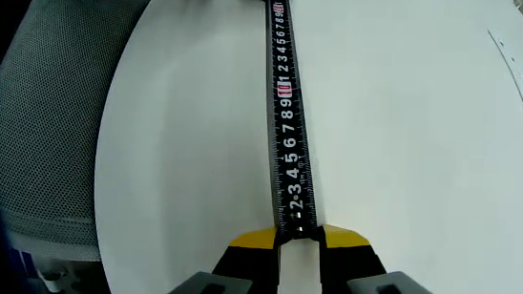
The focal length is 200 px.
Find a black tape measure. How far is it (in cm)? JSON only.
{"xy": [288, 145], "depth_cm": 12.4}
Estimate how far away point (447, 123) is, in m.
0.14
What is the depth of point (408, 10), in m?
0.19
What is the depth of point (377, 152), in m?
0.14
